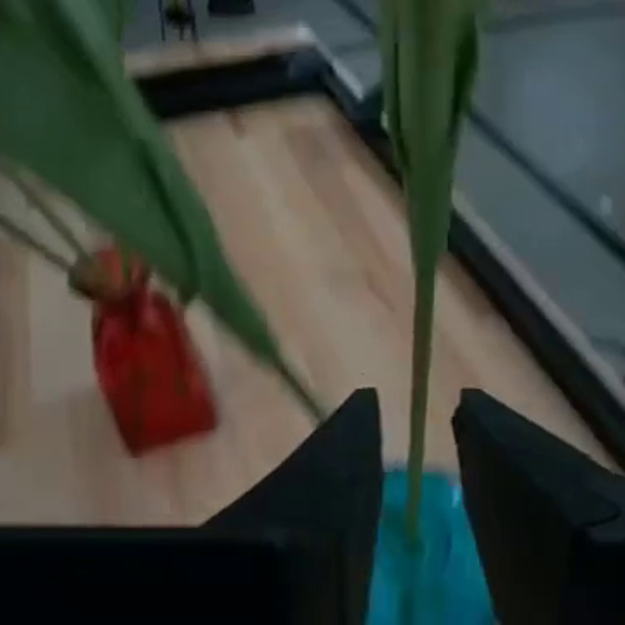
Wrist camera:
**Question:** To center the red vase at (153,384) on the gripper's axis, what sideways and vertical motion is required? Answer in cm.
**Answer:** 11.8 centimetres left, 7.4 centimetres down

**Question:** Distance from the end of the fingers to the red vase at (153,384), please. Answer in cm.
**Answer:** 20.6 centimetres

